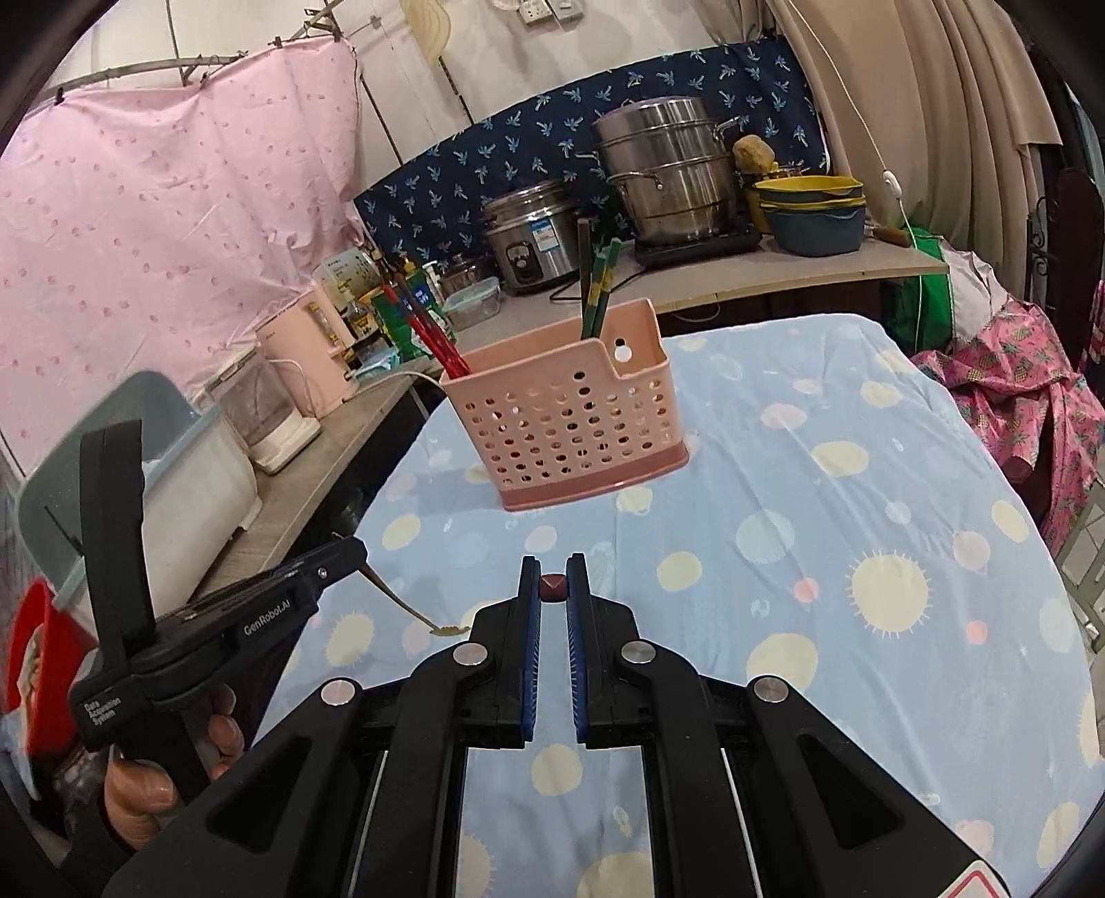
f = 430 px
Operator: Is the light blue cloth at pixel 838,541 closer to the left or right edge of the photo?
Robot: Right.
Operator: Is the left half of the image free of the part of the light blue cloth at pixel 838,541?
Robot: Yes.
